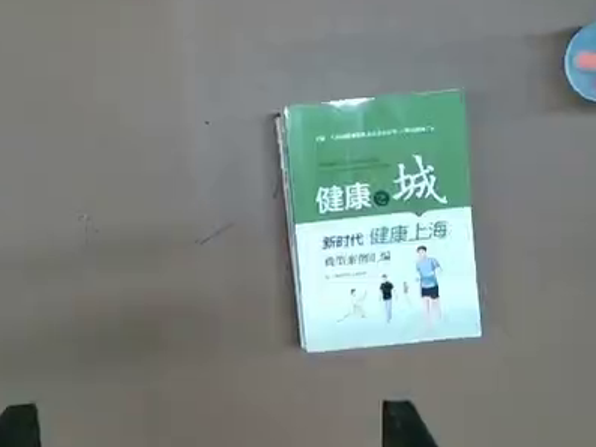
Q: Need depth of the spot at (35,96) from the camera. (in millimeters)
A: approximately 558 mm
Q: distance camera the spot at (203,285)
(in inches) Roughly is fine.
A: approximately 23 in
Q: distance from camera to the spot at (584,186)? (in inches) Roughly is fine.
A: approximately 25 in
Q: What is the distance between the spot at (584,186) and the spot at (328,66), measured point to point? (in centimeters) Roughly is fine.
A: approximately 30 cm
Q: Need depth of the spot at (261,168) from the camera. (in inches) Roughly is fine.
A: approximately 23 in
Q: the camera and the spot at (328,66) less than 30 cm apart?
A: no
